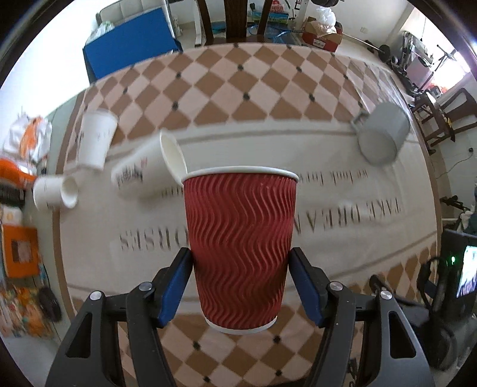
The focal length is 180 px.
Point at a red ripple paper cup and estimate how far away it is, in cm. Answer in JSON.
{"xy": [239, 210], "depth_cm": 8.7}
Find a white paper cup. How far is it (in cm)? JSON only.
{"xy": [98, 124], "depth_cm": 20.3}
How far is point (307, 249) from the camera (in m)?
0.24
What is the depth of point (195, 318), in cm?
21.7
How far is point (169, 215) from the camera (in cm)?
24.0
